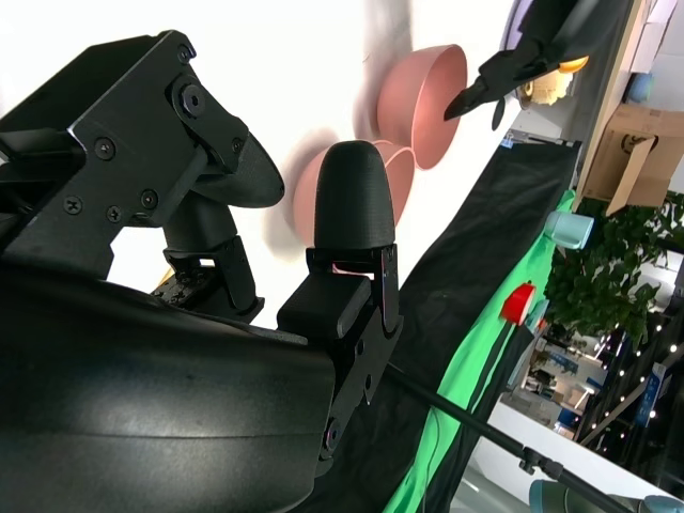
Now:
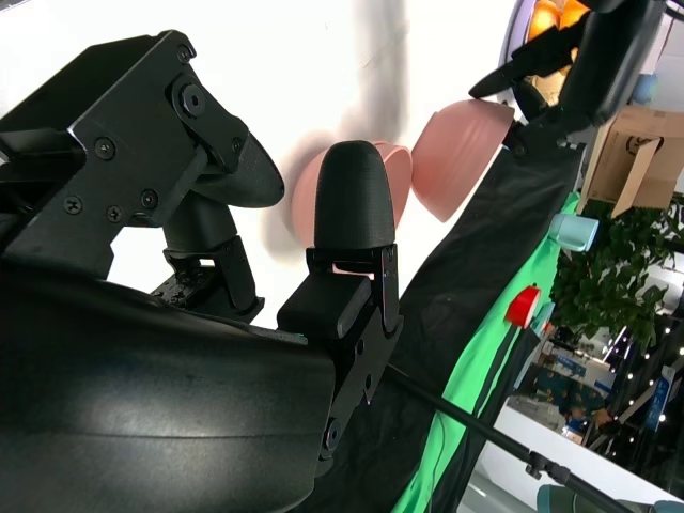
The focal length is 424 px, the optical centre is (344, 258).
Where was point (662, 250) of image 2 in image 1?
[654, 248]
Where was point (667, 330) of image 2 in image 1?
[658, 328]
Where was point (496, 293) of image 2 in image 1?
[491, 290]
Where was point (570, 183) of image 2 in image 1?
[565, 181]
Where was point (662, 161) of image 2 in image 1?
[656, 160]
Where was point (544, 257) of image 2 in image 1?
[539, 254]
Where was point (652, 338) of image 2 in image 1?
[644, 335]
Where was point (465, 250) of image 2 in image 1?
[461, 247]
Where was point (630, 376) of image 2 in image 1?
[621, 373]
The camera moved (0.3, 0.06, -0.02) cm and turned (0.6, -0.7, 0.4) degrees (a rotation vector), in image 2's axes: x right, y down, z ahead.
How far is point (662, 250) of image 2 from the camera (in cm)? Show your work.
Same point in image 1: (654, 248)
Lens distortion: small
Corrected for the turn = (654, 248) rotated by (-0.6, 0.7, -0.4) degrees = (662, 250)
Shift in x = 662 - 662 = 0 px, too small to triangulate
Depth by eye: about 356.9 cm
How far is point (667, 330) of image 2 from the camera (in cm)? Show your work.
Same point in image 1: (658, 328)
Lens distortion: small
Corrected for the turn = (658, 328) rotated by (-0.6, 0.7, -0.4) degrees = (667, 331)
Shift in y = 331 - 330 = 1 px, too small to triangulate
Depth by eye: about 379.0 cm
